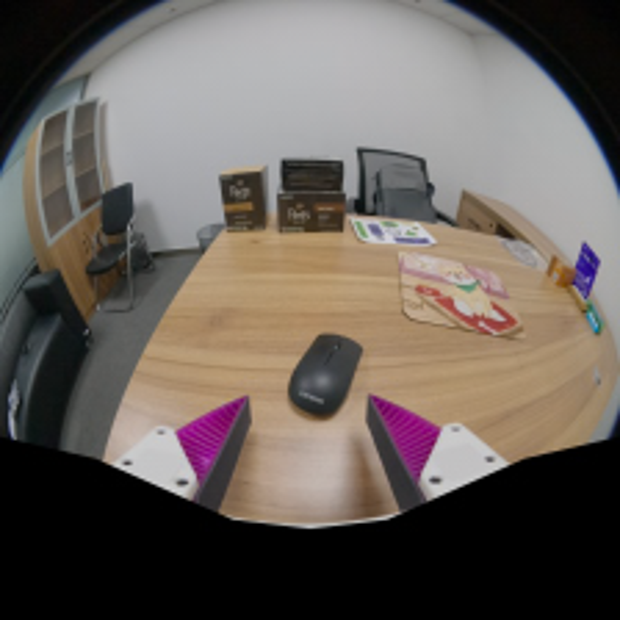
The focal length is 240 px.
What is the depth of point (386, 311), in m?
0.345
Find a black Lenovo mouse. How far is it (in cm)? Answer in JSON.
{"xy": [319, 383], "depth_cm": 22.7}
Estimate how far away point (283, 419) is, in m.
0.228
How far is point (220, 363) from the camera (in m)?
0.275
